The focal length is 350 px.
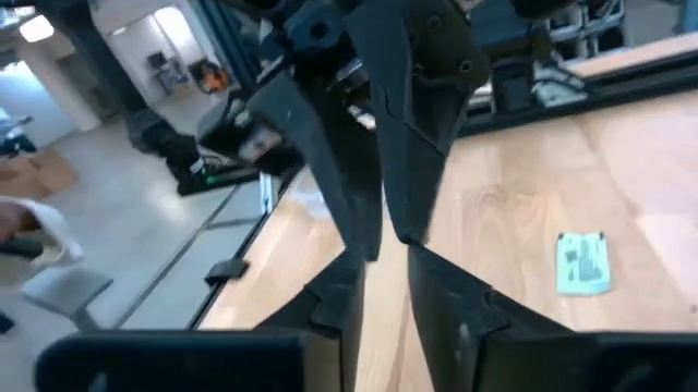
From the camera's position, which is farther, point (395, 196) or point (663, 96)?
point (663, 96)

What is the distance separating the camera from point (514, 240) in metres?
0.322

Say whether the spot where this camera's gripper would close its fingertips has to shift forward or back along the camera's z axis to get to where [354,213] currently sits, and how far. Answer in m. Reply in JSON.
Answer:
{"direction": "forward", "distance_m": 0.025}

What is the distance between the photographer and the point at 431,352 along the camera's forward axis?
0.086 metres

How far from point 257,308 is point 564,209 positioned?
0.318 metres

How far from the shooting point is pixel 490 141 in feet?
1.567

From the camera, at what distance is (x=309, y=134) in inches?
5.81

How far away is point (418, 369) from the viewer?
0.844 ft

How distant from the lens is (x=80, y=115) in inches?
171.12

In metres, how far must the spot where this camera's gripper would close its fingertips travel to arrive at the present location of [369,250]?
0.021

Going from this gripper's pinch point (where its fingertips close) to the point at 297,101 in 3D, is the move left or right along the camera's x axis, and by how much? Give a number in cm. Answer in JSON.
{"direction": "left", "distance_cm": 3.3}

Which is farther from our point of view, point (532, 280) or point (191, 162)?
point (191, 162)

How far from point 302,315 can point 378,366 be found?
0.235m

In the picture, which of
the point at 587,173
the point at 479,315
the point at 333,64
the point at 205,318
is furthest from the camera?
the point at 205,318

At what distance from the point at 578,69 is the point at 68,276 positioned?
1063mm

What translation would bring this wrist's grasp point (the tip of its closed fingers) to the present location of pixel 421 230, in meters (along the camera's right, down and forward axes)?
(0.015, -0.007, 0.019)

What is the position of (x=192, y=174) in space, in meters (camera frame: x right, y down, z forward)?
(-0.314, -0.047, 0.702)

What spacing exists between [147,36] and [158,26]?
0.181 meters

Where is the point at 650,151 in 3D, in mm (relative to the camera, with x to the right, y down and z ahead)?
(300, -47, 352)

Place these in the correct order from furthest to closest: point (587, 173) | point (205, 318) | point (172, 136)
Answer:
1. point (172, 136)
2. point (205, 318)
3. point (587, 173)

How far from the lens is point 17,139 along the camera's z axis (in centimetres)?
394.8

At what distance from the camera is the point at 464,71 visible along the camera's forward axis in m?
0.141

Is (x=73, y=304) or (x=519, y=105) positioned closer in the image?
(x=519, y=105)

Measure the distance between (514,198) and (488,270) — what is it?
102mm

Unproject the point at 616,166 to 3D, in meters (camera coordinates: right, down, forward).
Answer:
(0.267, -0.033, 0.353)

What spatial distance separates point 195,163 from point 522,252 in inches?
24.18

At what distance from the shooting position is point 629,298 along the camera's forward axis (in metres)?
0.243
